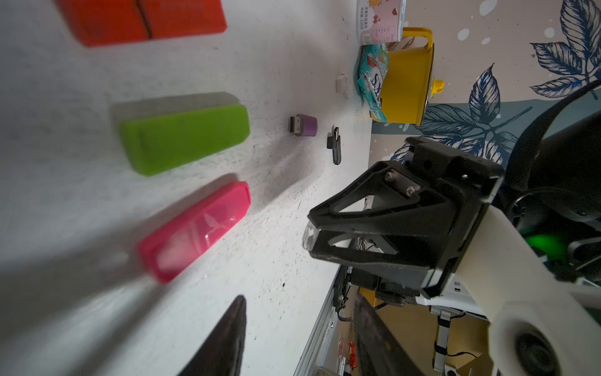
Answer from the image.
Taking the purple USB drive as the fixed target, in which direction, right or left, must the small pink cover at column 178, row 243 travel within the frame? right
Is it true that advancing the gripper 20 centimeters would make its fingertips undershoot the purple USB drive? (Y/N) N.
As the image shows it, is the purple USB drive left or right of the green cover at column 167, row 141? right
From the camera's viewpoint, does the green cover at column 167, row 141 sit closer or farther than the purple USB drive? closer
Measured from the camera, is the purple USB drive closer or farther than the small pink cover at column 178, row 243? farther
